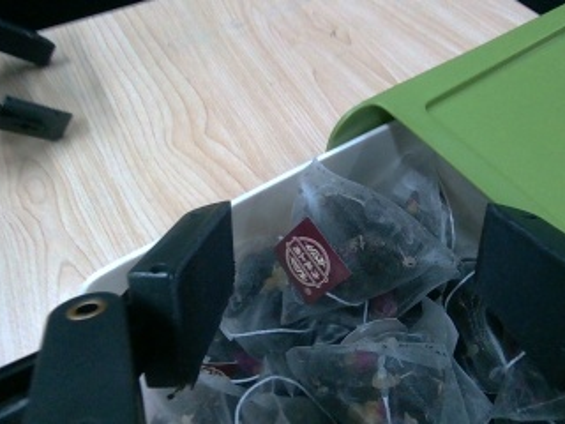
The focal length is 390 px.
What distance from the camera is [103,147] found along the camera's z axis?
29.2 centimetres

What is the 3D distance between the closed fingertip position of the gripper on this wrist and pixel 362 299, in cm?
2.3

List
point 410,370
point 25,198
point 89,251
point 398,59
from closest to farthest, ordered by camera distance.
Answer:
point 410,370 < point 89,251 < point 25,198 < point 398,59

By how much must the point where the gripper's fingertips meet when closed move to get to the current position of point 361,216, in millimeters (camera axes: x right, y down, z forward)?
(6, -5, 9)

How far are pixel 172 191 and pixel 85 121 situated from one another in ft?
0.337

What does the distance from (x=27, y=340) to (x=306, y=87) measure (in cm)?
25.4

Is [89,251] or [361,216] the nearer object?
[361,216]

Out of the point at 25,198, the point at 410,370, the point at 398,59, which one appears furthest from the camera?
the point at 398,59

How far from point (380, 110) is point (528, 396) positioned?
0.097m

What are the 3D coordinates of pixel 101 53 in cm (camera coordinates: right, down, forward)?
(-15.9, -14.0, 35.3)

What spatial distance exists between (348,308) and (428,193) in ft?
0.194

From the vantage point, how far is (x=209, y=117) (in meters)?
0.305

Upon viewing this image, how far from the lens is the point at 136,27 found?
0.373 meters

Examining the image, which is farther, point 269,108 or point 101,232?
point 269,108

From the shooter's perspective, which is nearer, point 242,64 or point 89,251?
point 89,251

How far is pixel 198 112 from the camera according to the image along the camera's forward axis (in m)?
0.308

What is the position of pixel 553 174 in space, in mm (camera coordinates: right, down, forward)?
(83, -12, 110)

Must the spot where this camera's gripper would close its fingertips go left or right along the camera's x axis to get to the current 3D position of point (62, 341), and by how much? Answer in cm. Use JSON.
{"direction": "left", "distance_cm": 5.1}

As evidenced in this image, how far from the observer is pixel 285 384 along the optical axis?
0.381 ft

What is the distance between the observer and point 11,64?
0.348m

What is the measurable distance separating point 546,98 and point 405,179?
57 mm

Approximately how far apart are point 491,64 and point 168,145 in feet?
0.734

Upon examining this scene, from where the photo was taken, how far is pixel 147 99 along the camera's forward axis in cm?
31.8

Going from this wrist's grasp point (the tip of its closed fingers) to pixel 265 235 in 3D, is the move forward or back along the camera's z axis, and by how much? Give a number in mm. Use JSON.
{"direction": "forward", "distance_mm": 30}

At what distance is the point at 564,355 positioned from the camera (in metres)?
0.064

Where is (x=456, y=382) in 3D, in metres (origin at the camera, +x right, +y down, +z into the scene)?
(0.051, 0.050, 0.108)

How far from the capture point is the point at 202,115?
1.003 ft
